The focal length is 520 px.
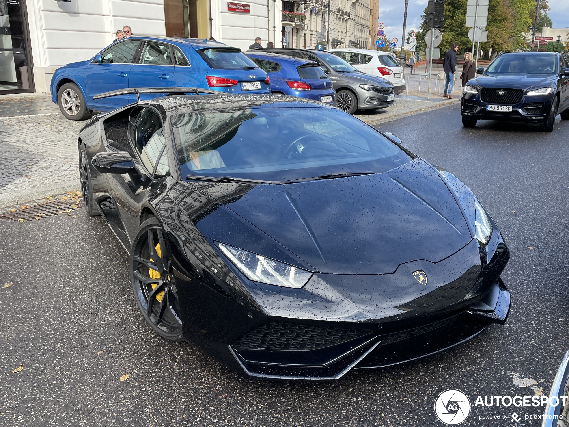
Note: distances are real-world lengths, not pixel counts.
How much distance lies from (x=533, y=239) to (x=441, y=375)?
2.35 meters

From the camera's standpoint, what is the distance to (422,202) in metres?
2.95

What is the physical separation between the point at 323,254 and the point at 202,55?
7.65m

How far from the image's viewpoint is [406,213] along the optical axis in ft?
9.14

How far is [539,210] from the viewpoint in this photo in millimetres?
5277

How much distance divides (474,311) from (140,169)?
2.20 m

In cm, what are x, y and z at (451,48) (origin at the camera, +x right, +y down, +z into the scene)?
(589, -584, 1834)

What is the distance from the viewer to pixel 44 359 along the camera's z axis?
8.81 ft

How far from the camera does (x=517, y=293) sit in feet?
11.0

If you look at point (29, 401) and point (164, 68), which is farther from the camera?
point (164, 68)

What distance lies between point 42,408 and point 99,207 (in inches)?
85.6

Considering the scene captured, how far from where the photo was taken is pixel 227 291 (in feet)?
7.38

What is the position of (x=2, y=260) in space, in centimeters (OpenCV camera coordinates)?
(-217, 36, 399)

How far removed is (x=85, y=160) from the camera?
479cm

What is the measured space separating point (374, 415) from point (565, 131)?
11236mm

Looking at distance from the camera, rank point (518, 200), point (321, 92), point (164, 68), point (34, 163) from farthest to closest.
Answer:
1. point (321, 92)
2. point (164, 68)
3. point (34, 163)
4. point (518, 200)

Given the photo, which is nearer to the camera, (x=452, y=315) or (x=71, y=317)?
(x=452, y=315)

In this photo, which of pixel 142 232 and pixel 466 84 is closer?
pixel 142 232

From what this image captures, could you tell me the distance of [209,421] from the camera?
7.28 feet

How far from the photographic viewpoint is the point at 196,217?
2598 millimetres

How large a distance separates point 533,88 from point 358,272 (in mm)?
9851

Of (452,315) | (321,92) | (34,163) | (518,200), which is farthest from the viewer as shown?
(321,92)

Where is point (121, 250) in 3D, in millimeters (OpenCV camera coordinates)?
(-1311, 298, 4180)
